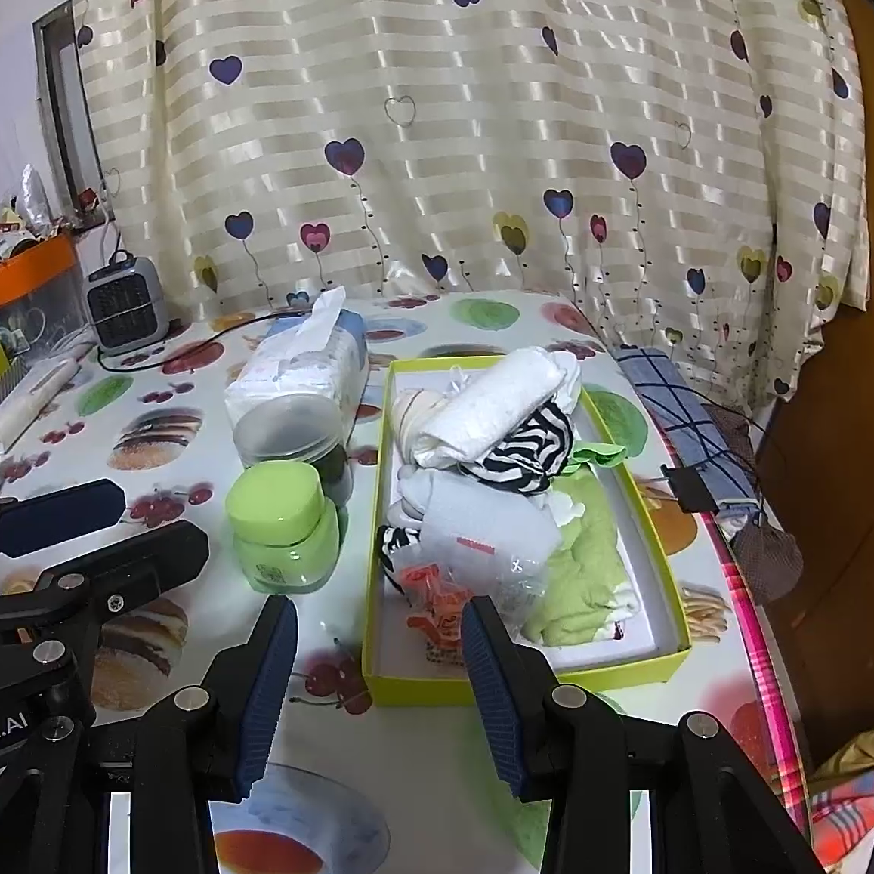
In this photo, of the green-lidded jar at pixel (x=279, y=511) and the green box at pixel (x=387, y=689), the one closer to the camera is the green box.
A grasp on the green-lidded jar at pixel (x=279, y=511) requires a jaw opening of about 5.7 centimeters.
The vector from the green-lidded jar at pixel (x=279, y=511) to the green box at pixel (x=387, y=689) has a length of 9.8 centimeters.
